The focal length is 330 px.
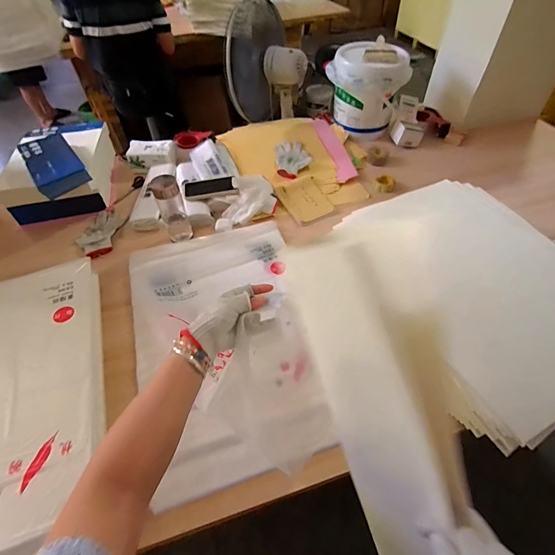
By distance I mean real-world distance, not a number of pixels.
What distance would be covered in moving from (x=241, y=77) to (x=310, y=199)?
657 millimetres

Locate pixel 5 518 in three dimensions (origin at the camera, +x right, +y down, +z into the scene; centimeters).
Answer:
(-37.7, 33.5, 46.2)

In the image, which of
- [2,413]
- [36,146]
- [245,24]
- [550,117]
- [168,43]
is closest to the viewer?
[2,413]

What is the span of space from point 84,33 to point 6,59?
654 mm

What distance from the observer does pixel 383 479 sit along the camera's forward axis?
39.1 centimetres

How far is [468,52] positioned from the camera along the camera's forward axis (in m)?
1.190

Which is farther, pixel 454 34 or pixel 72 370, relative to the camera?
pixel 454 34

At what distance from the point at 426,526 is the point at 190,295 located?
0.615m

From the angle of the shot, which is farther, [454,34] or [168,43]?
[168,43]

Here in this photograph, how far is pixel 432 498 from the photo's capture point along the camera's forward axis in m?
0.330

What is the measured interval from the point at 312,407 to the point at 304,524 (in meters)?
0.772

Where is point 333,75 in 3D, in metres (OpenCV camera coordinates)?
(0.195, -0.704, 1.162)

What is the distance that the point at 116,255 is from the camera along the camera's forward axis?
918 millimetres

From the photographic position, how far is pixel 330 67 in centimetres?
117.2

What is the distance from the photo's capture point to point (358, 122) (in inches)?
48.05

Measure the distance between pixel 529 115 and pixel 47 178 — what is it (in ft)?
5.550

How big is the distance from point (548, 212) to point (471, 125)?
52.0 centimetres

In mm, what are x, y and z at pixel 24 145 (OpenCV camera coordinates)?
(-736, -383, 966)

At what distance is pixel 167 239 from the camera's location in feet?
3.159

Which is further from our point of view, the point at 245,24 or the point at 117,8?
the point at 117,8

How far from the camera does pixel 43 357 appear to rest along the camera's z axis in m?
0.623

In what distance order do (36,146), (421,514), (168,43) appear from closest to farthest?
(421,514) → (36,146) → (168,43)

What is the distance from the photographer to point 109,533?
31.3cm
